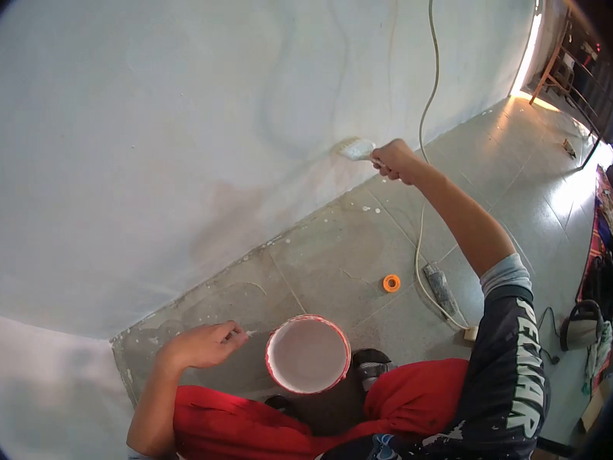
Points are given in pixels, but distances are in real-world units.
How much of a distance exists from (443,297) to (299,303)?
0.440 m

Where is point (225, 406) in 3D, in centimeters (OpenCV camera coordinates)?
(-14.0, 32.1, 32.0)

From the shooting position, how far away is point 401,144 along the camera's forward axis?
406 mm

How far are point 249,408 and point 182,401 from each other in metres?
0.170

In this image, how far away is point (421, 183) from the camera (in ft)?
1.186

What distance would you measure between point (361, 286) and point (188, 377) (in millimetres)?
636

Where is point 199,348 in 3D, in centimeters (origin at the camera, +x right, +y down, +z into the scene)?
(-15.3, 17.3, 28.5)

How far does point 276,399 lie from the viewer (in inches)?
21.22

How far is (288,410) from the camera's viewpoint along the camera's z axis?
50.3 cm

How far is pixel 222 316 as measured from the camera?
26.40 inches

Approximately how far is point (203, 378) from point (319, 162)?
2.454 ft

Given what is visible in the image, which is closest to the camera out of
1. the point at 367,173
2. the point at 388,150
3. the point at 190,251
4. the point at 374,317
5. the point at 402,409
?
the point at 402,409

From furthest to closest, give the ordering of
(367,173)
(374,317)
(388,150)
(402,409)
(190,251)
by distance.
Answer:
(367,173) > (374,317) > (190,251) > (388,150) > (402,409)

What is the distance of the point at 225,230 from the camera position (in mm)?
601

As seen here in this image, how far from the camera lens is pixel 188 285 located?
0.702 metres

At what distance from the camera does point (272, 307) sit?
2.211 ft

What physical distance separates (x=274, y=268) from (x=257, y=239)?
0.104 meters

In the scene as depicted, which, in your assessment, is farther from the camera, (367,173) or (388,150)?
(367,173)

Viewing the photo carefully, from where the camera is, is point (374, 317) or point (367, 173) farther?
point (367, 173)

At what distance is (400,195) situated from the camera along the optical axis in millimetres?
768

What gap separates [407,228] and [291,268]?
0.397 meters

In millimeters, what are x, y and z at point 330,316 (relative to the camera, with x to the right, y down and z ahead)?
(73, 248, 646)

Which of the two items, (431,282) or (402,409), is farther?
(431,282)
